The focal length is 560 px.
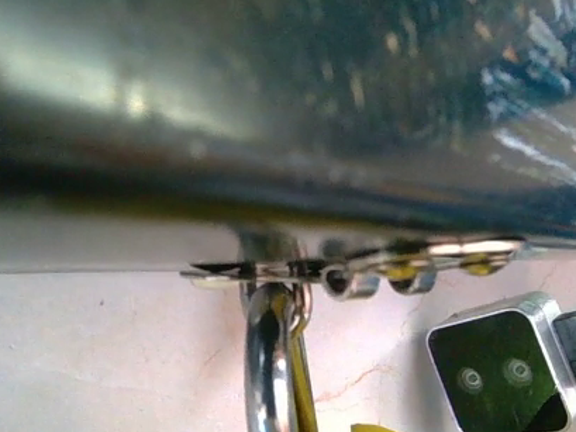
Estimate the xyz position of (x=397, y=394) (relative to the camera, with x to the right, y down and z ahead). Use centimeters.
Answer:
(3.9, 6.3, 19.0)

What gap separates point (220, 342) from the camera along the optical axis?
5.21 inches

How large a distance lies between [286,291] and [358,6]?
33 millimetres

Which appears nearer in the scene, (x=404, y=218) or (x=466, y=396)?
(x=404, y=218)

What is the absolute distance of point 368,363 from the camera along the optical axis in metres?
0.178

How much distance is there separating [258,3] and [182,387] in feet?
0.325

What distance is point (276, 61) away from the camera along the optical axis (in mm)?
43

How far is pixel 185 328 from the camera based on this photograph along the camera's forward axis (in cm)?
12.5

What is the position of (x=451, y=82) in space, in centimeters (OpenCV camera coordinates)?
(1.7, -1.4, 5.7)

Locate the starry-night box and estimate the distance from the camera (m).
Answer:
[285, 79], 0.044 m

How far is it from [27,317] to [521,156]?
0.282ft

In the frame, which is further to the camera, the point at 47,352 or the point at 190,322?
the point at 190,322

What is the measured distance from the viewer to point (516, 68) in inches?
2.57

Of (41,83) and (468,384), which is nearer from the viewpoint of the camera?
(41,83)

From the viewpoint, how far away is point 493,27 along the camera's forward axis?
0.063 meters

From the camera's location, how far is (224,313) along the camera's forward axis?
13.5 cm

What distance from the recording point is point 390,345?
0.623 feet
